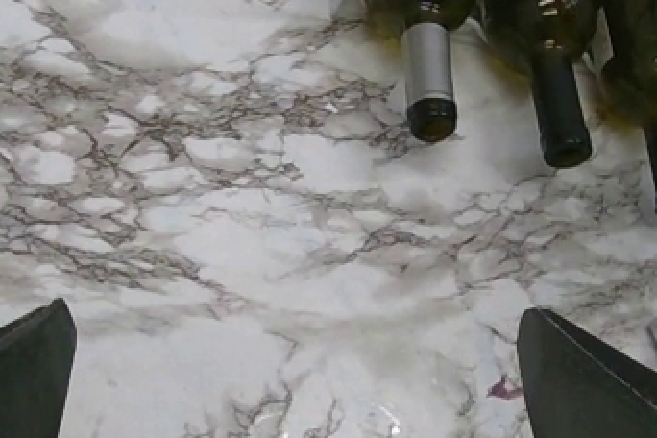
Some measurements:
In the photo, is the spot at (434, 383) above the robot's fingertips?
no
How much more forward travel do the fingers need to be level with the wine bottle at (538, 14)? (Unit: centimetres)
approx. 33.8 centimetres
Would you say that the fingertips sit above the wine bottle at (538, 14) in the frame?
no
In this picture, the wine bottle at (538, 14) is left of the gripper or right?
right
